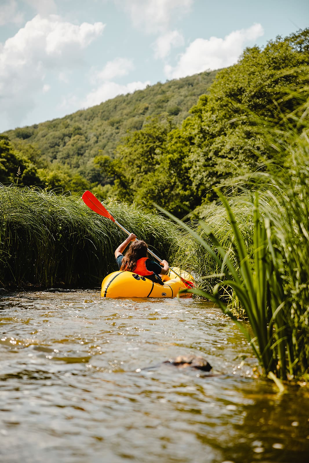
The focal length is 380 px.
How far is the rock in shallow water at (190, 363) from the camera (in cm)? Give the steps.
Edge pixels: (164, 361), (211, 369)
Physical span ~ 35.1 cm
Span in the image = sqrt((211 - 164)**2 + (369 - 361)**2) = 48 px
Distance = focal length * physical span / span in the image = 380 * 35.1 / 48 = 277.9 cm
